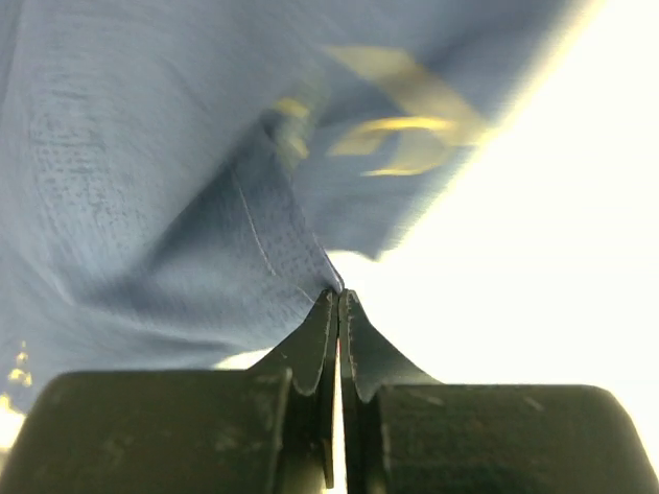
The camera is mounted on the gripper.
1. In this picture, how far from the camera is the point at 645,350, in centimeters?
That's 28.2 cm.
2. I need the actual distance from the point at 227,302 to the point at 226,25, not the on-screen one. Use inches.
Roughly 5.2 in.
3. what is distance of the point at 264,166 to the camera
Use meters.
It's roughly 0.193 m from the lens.
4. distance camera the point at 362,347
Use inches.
It's roughly 3.6 in from the lens.
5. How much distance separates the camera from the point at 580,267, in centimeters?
Looks like 24.5 cm.
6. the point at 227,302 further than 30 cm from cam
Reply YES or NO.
NO.
